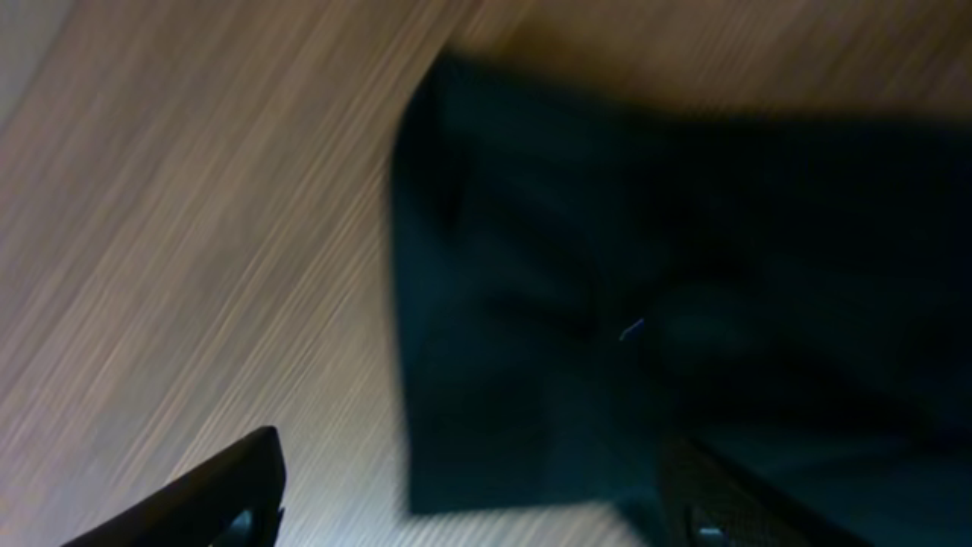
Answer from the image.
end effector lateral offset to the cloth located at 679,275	0.074 m to the right.
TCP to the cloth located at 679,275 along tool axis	0.096 m.
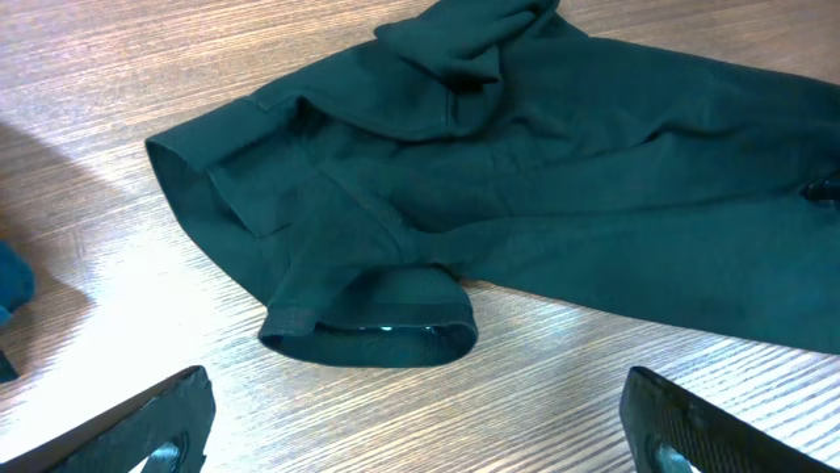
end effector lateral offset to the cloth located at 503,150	0.060 m to the right.
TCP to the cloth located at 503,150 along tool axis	0.237 m.
